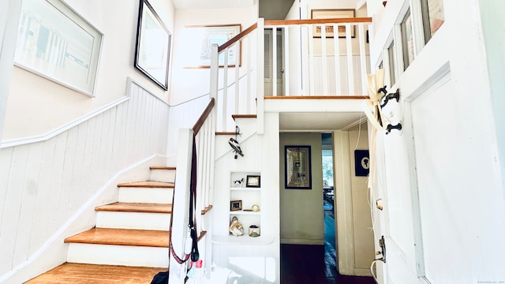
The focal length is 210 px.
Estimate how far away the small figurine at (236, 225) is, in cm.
198.6
